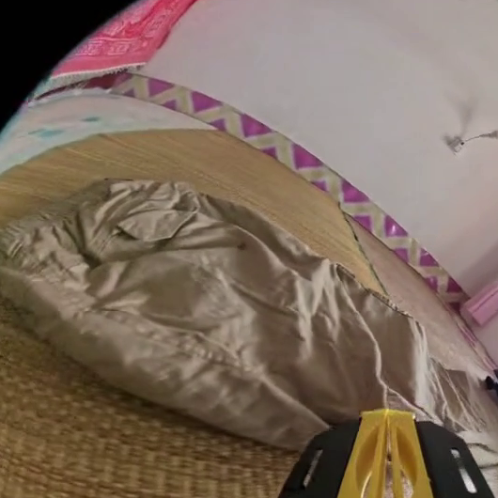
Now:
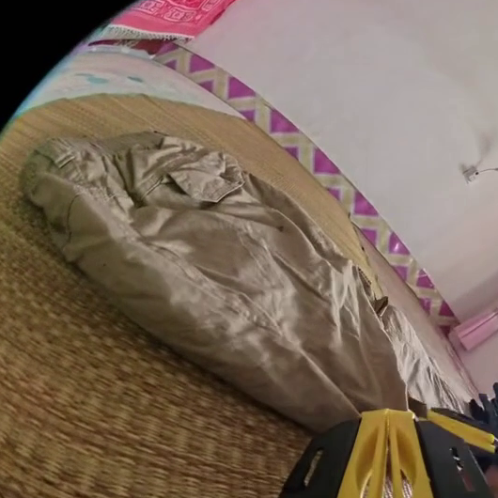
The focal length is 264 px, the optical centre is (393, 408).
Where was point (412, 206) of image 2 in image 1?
[401, 186]
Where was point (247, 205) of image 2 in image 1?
[205, 230]
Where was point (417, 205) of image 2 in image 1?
[407, 184]
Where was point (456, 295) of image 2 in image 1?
[461, 269]
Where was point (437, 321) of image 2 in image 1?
[445, 299]
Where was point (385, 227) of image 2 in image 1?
[379, 212]
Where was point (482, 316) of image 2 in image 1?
[491, 287]
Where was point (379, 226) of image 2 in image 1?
[372, 212]
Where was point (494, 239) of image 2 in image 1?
[492, 207]
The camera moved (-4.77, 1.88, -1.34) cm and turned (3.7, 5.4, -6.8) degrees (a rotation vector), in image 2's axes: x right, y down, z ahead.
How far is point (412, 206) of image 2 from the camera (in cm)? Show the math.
In image 1: (401, 186)
Lens distortion: too large to triangulate
Estimated depth ~ 177.7 cm
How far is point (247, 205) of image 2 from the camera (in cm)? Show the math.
In image 1: (205, 230)
Lens distortion: too large to triangulate
Estimated depth ~ 25.5 cm
